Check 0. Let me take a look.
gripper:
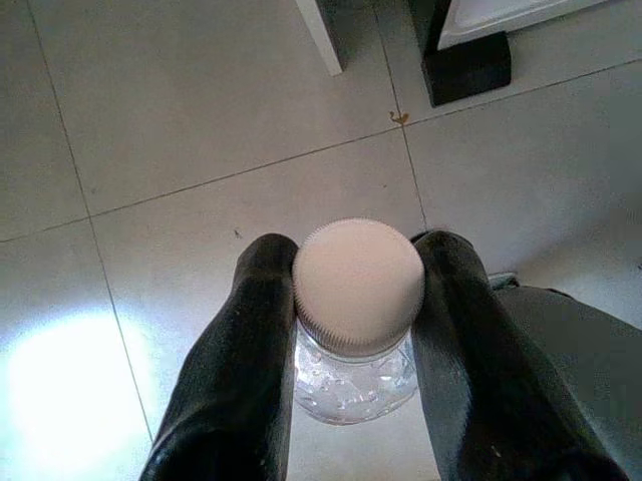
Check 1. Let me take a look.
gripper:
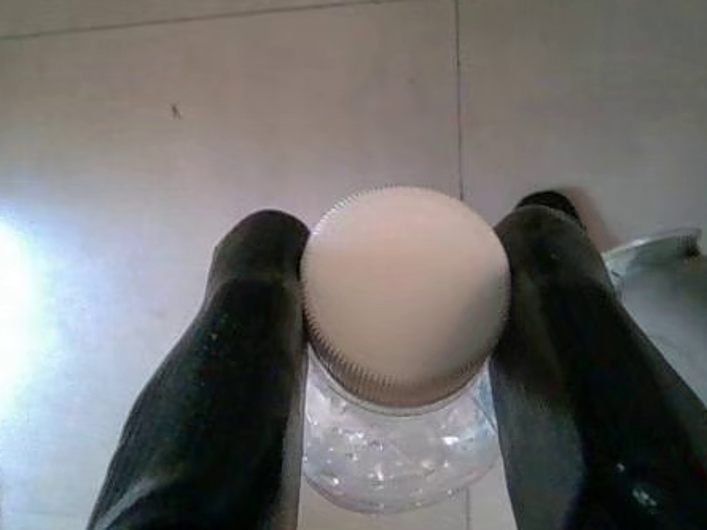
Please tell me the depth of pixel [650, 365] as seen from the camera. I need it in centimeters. 6.8
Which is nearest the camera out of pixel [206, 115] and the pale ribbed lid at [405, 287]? pale ribbed lid at [405, 287]
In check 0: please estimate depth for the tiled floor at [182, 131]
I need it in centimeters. 68.8
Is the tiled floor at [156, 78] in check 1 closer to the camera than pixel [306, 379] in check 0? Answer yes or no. no
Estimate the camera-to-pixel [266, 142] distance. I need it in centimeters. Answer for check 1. 67.6
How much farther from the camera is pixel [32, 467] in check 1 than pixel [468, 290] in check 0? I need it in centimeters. 72.8
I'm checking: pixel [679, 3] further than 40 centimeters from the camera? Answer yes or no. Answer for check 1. yes
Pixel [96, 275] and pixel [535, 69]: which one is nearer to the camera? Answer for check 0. pixel [535, 69]
